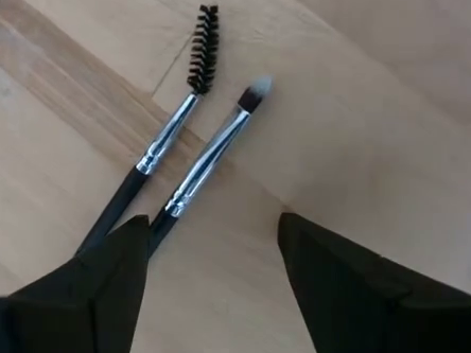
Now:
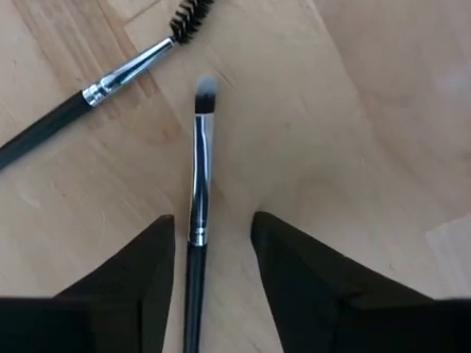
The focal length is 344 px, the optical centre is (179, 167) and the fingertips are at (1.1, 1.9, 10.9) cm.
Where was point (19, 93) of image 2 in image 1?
[88, 186]
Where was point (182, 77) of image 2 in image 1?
[216, 121]
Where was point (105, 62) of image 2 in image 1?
[146, 133]
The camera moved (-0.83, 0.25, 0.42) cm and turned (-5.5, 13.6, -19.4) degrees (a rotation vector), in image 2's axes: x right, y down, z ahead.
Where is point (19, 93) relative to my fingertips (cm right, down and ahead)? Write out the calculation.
Match in image 1: (88, 186)
Lens distortion: small
Without the rotation = (88, 186) rotated by (5.5, -13.6, 19.4) degrees = (-2, 104)
Shift in x = -2 - 19 = -21 px
Pixels from centre = -2 - 179 = -181 px
Depth = (focal length * move right - pixels from centre * move ahead) / shift = (344 * (-0.83) - (-181) * 0.42) / (-21) = (-285.52 - (-76.02)) / (-21) = -209.5 / (-21) = 10.0 cm
Right of the camera = (x - centre x) * depth / focal length = (19 - 179) * 10.0 / 344 = -4.7 cm
Down from the camera = (y - centre y) * depth / focal length = (93 - 167) * 10.0 / 344 = -2.2 cm
Offset = (right, down, depth) - fingertips = (-4.7, -2.2, 10.0) - (1.1, 1.9, 10.9) = (-5.8, -4.1, -0.9) cm
Would the fingertips close on that exact spot? no
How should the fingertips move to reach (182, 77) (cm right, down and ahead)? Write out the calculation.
Match in image 1: (216, 121)
Lens distortion: small
Without the rotation = (216, 121) rotated by (5.5, -13.6, 19.4) degrees = (154, 89)
Shift in x = 154 - 182 = -28 px
Pixels from centre = 154 - 179 = -25 px
Depth = (focal length * move right - pixels from centre * move ahead) / shift = (344 * (-0.83) - (-25) * 0.42) / (-28) = (-285.52 - (-10.5)) / (-28) = -275.02 / (-28) = 9.8 cm
Right of the camera = (x - centre x) * depth / focal length = (182 - 179) * 9.8 / 344 = 0.1 cm
Down from the camera = (y - centre y) * depth / focal length = (77 - 167) * 9.8 / 344 = -2.6 cm
Offset = (right, down, depth) - fingertips = (0.1, -2.6, 9.8) - (1.1, 1.9, 10.9) = (-1.0, -4.5, -1.1) cm
Would the fingertips close on that exact spot? no
